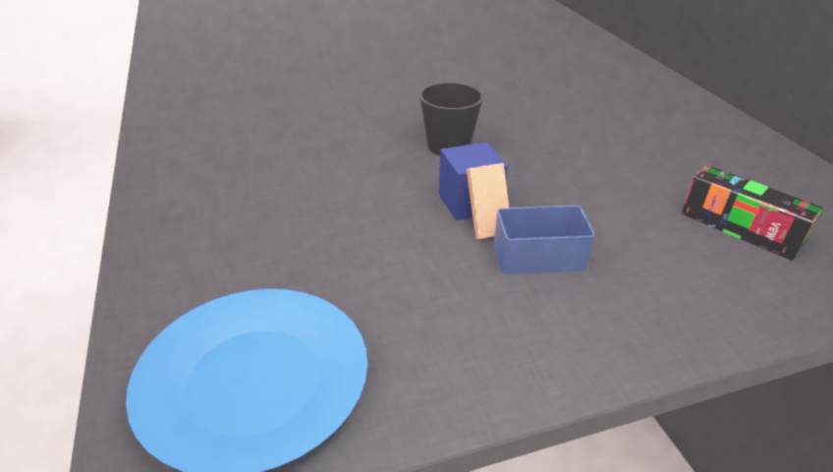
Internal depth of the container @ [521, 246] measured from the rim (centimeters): 4.5cm
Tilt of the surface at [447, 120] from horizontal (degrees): 81 deg
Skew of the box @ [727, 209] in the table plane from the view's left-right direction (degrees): 43 deg
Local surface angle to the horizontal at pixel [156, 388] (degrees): 18 deg
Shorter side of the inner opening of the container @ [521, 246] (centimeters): 5.3cm
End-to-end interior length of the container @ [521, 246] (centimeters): 9.0cm
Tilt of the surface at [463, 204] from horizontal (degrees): 90 deg
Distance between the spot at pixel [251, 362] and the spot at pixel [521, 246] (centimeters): 28.7cm
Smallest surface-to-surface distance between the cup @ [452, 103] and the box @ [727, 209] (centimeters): 27.9cm
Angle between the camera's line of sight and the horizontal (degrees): 38 deg
